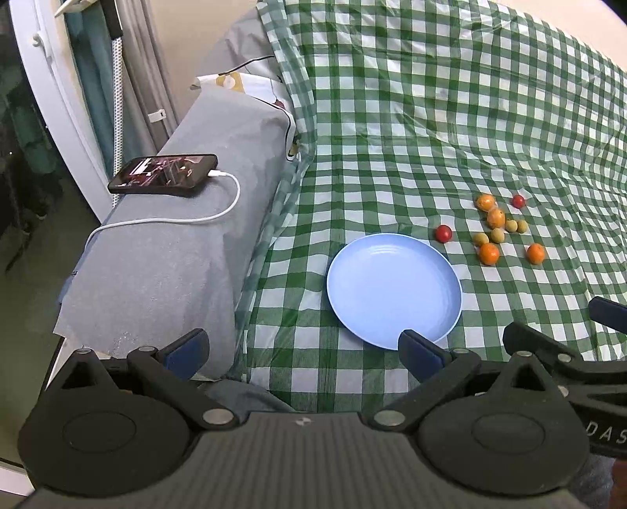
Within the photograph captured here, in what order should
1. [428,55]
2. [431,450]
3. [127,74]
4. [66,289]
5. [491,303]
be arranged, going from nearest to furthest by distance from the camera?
[431,450], [66,289], [491,303], [428,55], [127,74]

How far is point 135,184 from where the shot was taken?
328mm

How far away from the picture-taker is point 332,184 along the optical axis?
0.568m

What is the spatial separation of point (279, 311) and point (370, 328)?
12.1cm

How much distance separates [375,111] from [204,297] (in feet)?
1.879

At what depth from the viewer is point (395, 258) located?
43.8cm

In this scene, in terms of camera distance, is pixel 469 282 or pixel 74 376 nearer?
pixel 74 376

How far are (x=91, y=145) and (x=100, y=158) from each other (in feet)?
0.197

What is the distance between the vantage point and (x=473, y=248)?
0.454 metres

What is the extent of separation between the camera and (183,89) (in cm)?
83.2

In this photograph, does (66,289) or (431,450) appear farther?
(66,289)

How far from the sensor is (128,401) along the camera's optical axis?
57 millimetres

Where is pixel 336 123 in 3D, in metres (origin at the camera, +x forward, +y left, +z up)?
(0.631, -0.071, 0.322)

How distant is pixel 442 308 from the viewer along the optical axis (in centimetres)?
37.4

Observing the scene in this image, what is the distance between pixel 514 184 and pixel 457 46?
1.173 ft

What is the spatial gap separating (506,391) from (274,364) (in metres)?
0.320

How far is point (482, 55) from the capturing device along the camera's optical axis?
47.2cm

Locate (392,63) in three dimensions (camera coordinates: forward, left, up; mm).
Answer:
(544, -202, 460)

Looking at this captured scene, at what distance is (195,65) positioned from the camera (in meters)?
0.765

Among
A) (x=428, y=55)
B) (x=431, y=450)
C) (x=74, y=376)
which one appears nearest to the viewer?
(x=431, y=450)

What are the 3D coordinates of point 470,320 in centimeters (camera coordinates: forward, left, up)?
(36.6, -23.6, -8.6)

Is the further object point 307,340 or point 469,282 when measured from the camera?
point 469,282

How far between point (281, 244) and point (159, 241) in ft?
0.729
